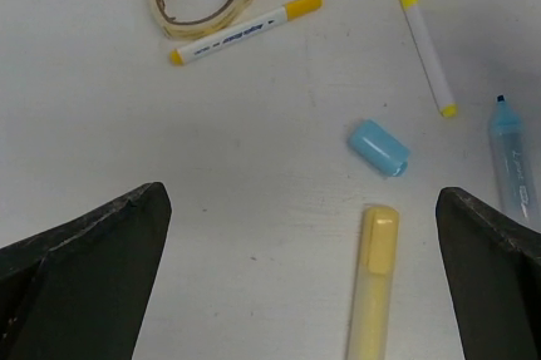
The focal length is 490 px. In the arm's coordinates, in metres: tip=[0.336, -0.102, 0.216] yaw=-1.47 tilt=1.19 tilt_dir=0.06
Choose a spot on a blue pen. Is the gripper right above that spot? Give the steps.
Blue pen: pixel (512, 168)
Where the gripper would land: (281, 251)
Gap right in the picture ≈ 0.163 m
Gap up in the picture ≈ 0.059 m
Picture right, in the arm's axes = (cos(yaw), sin(yaw)) = (cos(-1.47), sin(-1.47)) = (0.101, -0.995)
Picture up, in the arm's axes = (-sin(yaw), cos(yaw)) = (0.995, 0.101)
Move = gap right * picture right + gap up * picture up = 0.163 * (0.101, -0.995) + 0.059 * (0.995, 0.101) = (0.075, -0.156) m
Goal = tip + move = (0.336, -0.102) + (0.075, -0.156) = (0.411, -0.258) m
Length of the move = sqrt(0.075^2 + (-0.156)^2) = 0.173 m
Lined up (within 0.02 m)? 0.173 >= 0.02, so no
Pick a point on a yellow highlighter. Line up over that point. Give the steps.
Yellow highlighter: pixel (382, 221)
Where the gripper would land: (281, 251)
Gap right in the picture ≈ 0.067 m
Gap up in the picture ≈ 0.019 m
Picture right, in the arm's axes = (cos(yaw), sin(yaw)) = (cos(-1.47), sin(-1.47)) = (0.101, -0.995)
Picture up, in the arm's axes = (-sin(yaw), cos(yaw)) = (0.995, 0.101)
Move = gap right * picture right + gap up * picture up = 0.067 * (0.101, -0.995) + 0.019 * (0.995, 0.101) = (0.026, -0.065) m
Goal = tip + move = (0.336, -0.102) + (0.026, -0.065) = (0.362, -0.167) m
Length of the move = sqrt(0.026^2 + (-0.065)^2) = 0.070 m
Lined up already (within 0.02 m)? 0.070 >= 0.02, so no
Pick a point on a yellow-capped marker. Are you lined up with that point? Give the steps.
Yellow-capped marker: pixel (309, 4)
Where the gripper would land: (281, 251)
Gap right in the picture ≈ 0.016 m
Gap up in the picture ≈ 0.184 m
Picture right, in the arm's axes = (cos(yaw), sin(yaw)) = (cos(-1.47), sin(-1.47)) = (0.101, -0.995)
Picture up, in the arm's axes = (-sin(yaw), cos(yaw)) = (0.995, 0.101)
Move = gap right * picture right + gap up * picture up = 0.016 * (0.101, -0.995) + 0.184 * (0.995, 0.101) = (0.185, 0.003) m
Goal = tip + move = (0.336, -0.102) + (0.185, 0.003) = (0.521, -0.099) m
Length of the move = sqrt(0.185^2 + 0.003^2) = 0.185 m
Lined up (within 0.02 m)? 0.185 >= 0.02, so no
